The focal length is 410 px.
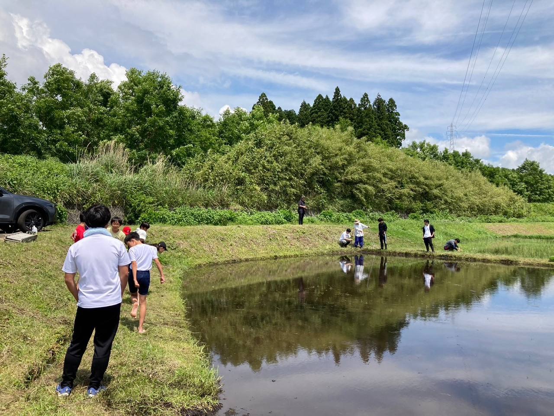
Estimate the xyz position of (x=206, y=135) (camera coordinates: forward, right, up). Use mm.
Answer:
(39062, -6684, 6807)

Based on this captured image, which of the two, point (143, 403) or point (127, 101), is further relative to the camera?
point (127, 101)

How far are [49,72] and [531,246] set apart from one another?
3446 centimetres

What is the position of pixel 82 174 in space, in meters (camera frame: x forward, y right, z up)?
(18.31, -8.63, 1.49)

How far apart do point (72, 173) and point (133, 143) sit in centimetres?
1158

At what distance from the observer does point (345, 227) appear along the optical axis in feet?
79.6

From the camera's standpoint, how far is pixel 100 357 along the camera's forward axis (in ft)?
14.7

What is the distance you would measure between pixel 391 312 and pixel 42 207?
10.7 m

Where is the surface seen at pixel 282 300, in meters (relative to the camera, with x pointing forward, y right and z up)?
(10.35, 0.14, -2.30)

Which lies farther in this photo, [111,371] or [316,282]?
[316,282]

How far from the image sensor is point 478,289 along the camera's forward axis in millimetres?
12062

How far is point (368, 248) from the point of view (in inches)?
839

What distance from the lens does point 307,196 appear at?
29562 mm

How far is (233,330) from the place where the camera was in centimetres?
781

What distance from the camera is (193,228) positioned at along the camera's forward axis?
56.2ft

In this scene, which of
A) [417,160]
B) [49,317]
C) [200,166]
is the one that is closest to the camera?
[49,317]

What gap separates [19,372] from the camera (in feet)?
15.3

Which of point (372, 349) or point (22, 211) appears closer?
point (372, 349)

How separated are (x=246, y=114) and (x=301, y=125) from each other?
581 inches

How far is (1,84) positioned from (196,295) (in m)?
24.8

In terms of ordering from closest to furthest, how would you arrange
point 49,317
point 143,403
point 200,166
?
point 143,403 < point 49,317 < point 200,166

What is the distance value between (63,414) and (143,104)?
27.3 metres

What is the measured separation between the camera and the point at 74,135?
2873cm
